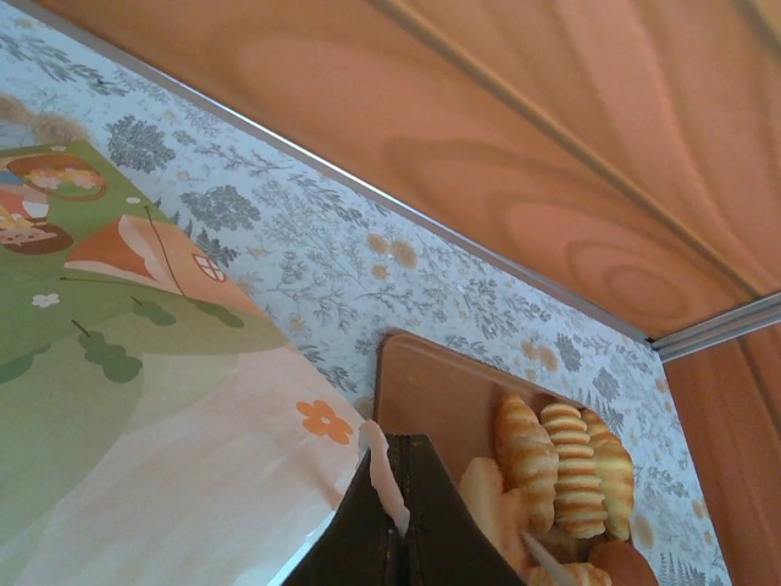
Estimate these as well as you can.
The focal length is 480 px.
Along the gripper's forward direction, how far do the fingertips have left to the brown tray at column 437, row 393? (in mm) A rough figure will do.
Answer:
333 mm.
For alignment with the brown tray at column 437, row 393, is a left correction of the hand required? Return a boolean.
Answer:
False
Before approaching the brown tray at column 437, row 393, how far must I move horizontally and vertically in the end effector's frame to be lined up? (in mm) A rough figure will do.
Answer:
Right: 44 mm; down: 248 mm.
